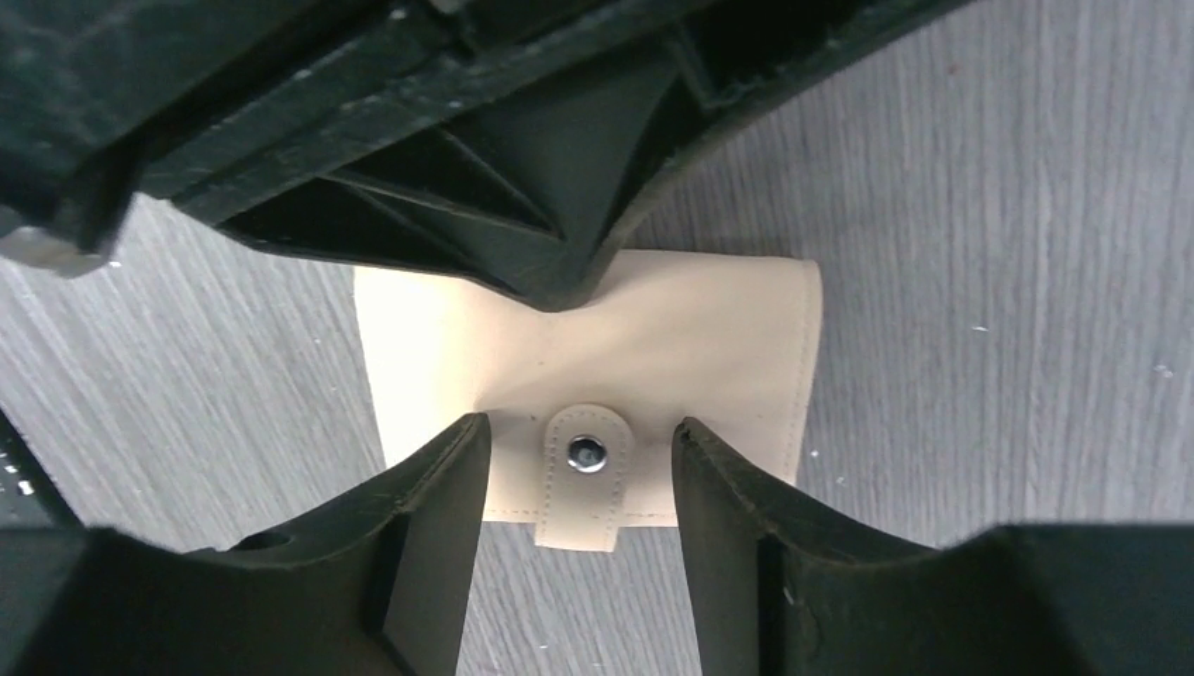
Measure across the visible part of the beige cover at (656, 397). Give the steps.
Actual size ≈ 10.6 cm
Opposite edges: (377, 415), (810, 388)
Size in pixels = √((810 - 377)² + (415 - 388)²) = 434 px
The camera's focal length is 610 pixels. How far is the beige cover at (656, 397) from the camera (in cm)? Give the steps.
Depth = focal length × actual size / size in pixels = 610 × 10.6 / 434 = 14.9 cm
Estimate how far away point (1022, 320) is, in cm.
14.5
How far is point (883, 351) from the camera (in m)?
0.151
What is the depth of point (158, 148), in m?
0.060
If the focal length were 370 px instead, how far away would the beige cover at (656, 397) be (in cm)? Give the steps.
Depth = focal length × actual size / size in pixels = 370 × 10.6 / 434 = 9.0 cm
